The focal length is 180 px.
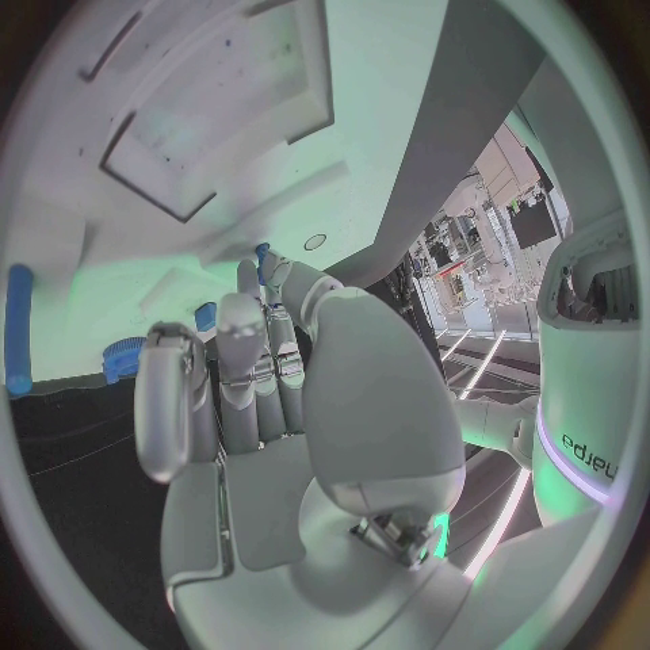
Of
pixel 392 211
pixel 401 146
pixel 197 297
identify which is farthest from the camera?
pixel 392 211

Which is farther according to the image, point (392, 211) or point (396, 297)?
point (396, 297)

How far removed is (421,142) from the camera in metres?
0.101

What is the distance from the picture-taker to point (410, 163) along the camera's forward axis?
120 mm

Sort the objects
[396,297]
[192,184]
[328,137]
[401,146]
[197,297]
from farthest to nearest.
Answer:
[396,297] > [197,297] > [401,146] > [328,137] > [192,184]

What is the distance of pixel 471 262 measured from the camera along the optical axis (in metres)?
2.611

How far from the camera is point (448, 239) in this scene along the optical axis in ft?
9.061

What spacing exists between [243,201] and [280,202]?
2.4 centimetres

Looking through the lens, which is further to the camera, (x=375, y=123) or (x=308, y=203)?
(x=308, y=203)

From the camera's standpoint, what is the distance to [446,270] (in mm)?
2761

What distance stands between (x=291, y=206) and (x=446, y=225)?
376.6 centimetres

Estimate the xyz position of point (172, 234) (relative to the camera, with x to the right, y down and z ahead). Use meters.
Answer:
(-0.079, -0.039, 0.077)

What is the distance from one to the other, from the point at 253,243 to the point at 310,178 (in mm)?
55

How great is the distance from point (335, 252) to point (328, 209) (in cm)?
8.8

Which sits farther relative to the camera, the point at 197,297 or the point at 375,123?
the point at 197,297

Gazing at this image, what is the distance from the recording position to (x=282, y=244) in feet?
0.467

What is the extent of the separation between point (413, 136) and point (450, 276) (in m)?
3.766

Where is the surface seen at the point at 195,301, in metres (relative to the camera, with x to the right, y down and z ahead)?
(-0.111, -0.017, 0.145)

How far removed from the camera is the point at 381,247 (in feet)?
0.984

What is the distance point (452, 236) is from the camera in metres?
2.704

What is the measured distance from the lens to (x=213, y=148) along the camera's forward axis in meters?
0.043

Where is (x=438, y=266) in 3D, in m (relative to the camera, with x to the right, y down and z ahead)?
(2.160, -0.845, 2.861)

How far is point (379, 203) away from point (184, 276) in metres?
0.180
